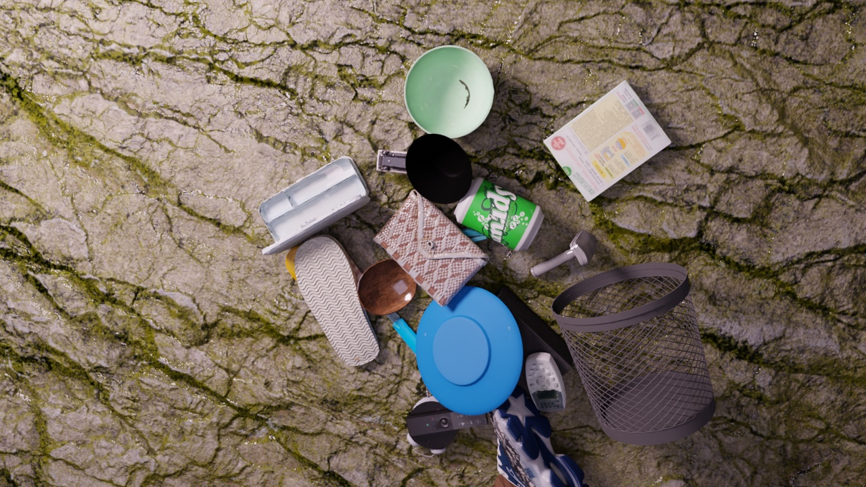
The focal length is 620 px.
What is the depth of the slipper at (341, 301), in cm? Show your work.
Opposite edges: (309, 239), (370, 361)
Actual size parallel to the image plane ≈ 25.4 cm
Size in the image = √((370 − 309)² + (361 − 239)²) = 136 px
Distance = focal length × actual size ÷ size in the image = 620 × 25.4 ÷ 136 = 115.8 cm
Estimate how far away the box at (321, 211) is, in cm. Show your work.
Opposite edges: (261, 252), (368, 190)
Actual size parallel to the image plane ≈ 22.1 cm
Size in the image = √((368 − 261)² + (252 − 190)²) = 124 px
Distance = focal length × actual size ÷ size in the image = 620 × 22.1 ÷ 124 = 110.5 cm
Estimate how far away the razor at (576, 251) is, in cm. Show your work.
Opposite edges: (536, 276), (592, 234)
Actual size parallel to the image plane ≈ 12.3 cm
Size in the image = √((592 − 536)² + (276 − 234)²) = 70 px
Distance = focal length × actual size ÷ size in the image = 620 × 12.3 ÷ 70 = 108.9 cm
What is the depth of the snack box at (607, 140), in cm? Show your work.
Opposite edges: (565, 173), (649, 111)
Actual size parallel to the image plane ≈ 17.8 cm
Size in the image = √((649 − 565)² + (173 − 111)²) = 104 px
Distance = focal length × actual size ÷ size in the image = 620 × 17.8 ÷ 104 = 106.1 cm
